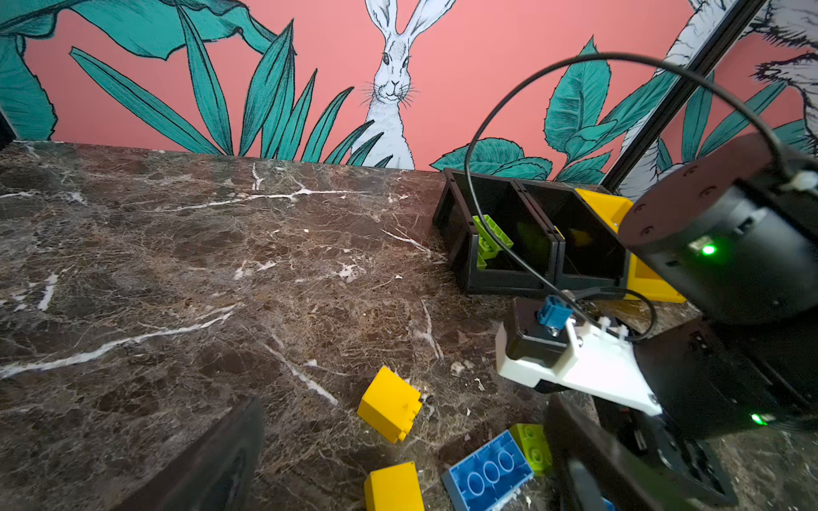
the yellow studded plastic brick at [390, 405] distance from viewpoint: 22.6 centimeters.
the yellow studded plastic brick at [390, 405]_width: 4.3 centimeters.
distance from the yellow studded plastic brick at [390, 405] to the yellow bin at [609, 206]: 51.4 centimeters.
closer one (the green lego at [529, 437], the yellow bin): The green lego.
